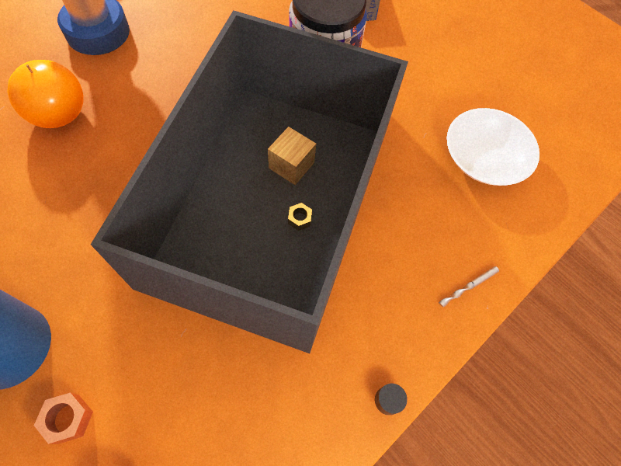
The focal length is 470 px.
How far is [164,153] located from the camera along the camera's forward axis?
451 mm

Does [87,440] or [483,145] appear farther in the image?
[483,145]

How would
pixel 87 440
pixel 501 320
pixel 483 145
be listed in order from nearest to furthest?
1. pixel 87 440
2. pixel 501 320
3. pixel 483 145

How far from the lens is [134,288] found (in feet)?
1.600

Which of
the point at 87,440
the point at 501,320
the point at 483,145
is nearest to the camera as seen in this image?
the point at 87,440

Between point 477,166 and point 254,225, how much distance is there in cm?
28.7

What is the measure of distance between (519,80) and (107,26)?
56.2 cm

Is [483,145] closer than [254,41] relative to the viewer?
No

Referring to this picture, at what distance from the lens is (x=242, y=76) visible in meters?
0.590

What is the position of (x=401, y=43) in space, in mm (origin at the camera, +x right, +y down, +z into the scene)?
(131, -272, 669)

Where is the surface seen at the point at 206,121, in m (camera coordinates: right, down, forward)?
(-0.117, -0.126, 0.526)

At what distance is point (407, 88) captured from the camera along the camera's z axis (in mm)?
635

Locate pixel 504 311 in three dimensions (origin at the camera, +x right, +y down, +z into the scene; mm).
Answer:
(212, 85, 507)

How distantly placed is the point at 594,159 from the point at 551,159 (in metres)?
0.057

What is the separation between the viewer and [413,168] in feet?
1.901

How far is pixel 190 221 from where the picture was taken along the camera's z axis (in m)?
0.530

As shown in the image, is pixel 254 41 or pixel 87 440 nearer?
pixel 87 440

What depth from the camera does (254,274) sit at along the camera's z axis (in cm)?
50.7

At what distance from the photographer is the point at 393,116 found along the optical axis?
61.3cm

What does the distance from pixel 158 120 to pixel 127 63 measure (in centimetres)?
10.9

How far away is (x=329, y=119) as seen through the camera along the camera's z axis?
60.2 centimetres

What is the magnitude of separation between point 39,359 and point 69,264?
10.2 centimetres

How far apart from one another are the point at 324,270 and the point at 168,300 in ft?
0.550
